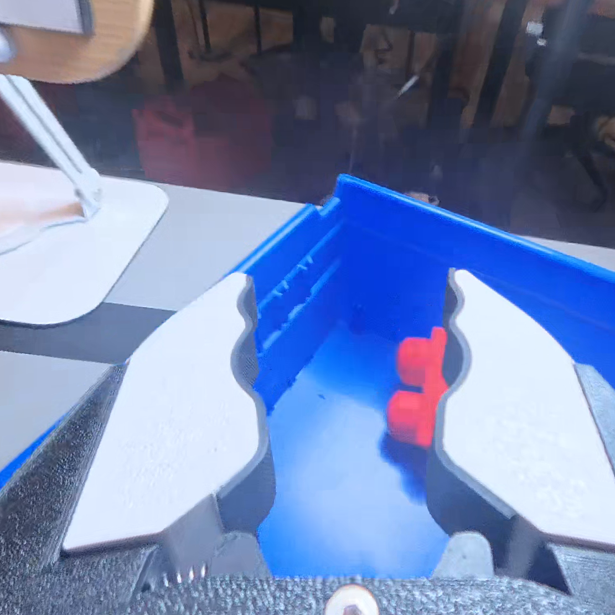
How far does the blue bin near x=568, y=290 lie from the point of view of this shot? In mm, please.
about 211 mm

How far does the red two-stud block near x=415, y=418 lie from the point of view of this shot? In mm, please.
about 222 mm

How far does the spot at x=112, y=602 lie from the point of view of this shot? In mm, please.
about 57 mm

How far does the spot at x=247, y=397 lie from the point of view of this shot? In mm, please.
about 85 mm

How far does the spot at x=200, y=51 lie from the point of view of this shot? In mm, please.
about 2714 mm

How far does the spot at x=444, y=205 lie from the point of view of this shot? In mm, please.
about 1621 mm

